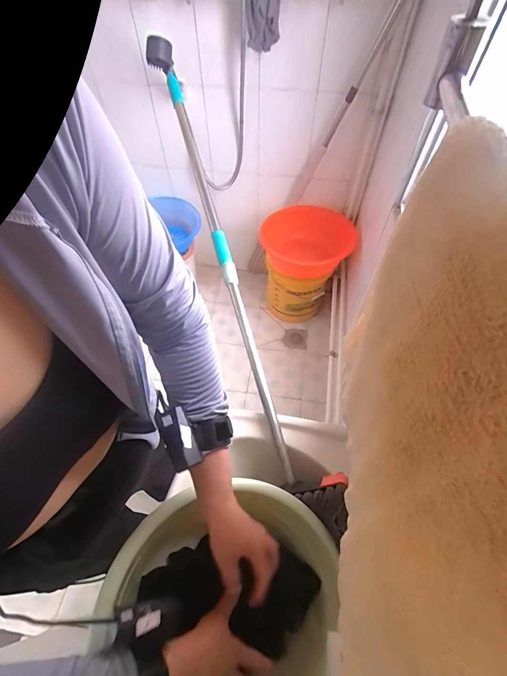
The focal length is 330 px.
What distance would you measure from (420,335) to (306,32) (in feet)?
3.898

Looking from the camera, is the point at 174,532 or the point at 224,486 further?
the point at 174,532

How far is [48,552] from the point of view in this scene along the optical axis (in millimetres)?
346

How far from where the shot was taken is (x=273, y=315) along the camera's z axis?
1.688 m

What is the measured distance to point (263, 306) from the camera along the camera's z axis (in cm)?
169.4

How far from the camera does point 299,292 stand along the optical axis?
1.484m

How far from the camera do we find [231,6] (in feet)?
3.226

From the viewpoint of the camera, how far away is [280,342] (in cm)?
164.8

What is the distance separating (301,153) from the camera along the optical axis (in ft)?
4.208

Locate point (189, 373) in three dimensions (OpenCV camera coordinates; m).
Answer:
(-0.075, 0.044, 0.386)

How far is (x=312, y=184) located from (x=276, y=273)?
0.352m

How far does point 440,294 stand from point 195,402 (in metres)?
0.288

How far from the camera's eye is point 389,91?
103.5 cm

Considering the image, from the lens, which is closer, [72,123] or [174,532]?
[72,123]

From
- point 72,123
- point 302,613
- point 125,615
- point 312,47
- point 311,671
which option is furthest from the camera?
point 312,47

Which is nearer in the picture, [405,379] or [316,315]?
[405,379]

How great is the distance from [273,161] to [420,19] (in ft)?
1.979

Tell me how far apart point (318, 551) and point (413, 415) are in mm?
419

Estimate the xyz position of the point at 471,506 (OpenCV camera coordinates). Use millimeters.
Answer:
(79, 62, 118)

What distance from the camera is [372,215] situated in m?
1.458

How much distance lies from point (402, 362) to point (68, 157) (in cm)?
23.1

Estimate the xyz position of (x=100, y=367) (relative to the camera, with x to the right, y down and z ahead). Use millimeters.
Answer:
(-119, 24, 256)

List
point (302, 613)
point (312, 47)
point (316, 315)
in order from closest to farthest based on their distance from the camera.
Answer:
point (302, 613)
point (312, 47)
point (316, 315)
